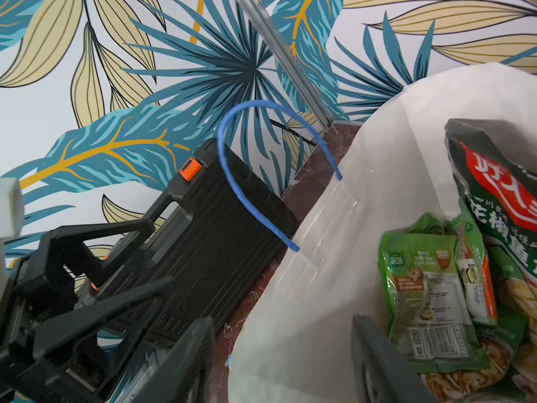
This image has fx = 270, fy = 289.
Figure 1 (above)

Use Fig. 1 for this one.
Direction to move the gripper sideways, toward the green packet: right.
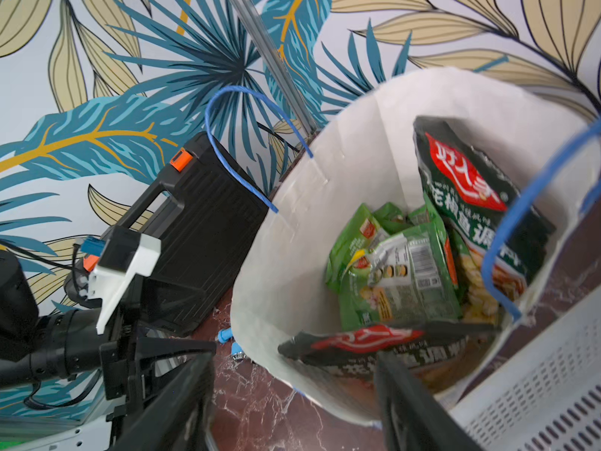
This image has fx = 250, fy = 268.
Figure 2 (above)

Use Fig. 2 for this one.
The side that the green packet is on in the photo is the right.
